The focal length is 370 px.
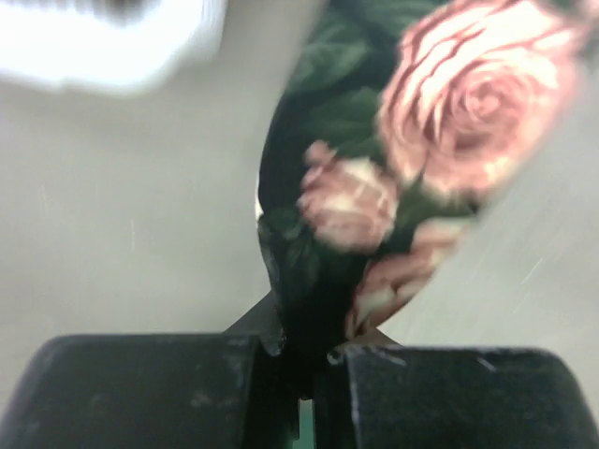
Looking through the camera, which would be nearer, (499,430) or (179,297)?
(499,430)

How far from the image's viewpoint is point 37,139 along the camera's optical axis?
0.932 feet

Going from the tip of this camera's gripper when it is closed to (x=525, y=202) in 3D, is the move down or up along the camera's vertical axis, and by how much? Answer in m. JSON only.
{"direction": "up", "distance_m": 0.033}

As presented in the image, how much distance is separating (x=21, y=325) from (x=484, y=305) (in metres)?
0.383

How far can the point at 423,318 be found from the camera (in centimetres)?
24.8

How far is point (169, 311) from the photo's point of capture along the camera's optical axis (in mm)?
288

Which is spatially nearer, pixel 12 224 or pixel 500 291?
pixel 500 291

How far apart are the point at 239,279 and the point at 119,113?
150 mm

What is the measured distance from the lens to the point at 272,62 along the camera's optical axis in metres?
0.236

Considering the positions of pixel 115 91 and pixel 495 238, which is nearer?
pixel 495 238

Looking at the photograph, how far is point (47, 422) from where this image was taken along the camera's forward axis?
0.030 meters

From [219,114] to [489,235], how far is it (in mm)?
195

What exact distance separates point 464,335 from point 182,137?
0.238 m

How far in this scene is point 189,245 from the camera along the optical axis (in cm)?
27.4

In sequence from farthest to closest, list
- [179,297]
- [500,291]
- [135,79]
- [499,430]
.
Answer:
[179,297], [135,79], [500,291], [499,430]

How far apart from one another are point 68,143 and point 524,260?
0.335 meters

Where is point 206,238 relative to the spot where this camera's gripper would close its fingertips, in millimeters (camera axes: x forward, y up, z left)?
(121, 10, 73)

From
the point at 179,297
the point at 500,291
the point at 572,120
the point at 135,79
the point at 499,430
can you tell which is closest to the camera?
the point at 499,430

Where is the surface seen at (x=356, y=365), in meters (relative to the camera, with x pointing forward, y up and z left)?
(0.034, -0.013, -0.005)

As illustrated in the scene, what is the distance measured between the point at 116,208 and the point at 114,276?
0.185 ft

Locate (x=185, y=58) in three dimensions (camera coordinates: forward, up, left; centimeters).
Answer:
(24.8, 11.4, 8.1)

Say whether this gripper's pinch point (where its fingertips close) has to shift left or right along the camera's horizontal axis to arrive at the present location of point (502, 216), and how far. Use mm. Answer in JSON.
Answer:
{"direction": "right", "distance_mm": 122}

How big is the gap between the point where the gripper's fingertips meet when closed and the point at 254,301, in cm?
13.4

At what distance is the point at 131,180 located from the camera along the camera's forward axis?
0.274 metres

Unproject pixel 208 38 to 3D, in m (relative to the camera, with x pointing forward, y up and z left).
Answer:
(0.242, 0.124, 0.064)

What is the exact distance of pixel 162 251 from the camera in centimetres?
28.0

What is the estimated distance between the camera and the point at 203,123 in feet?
0.833
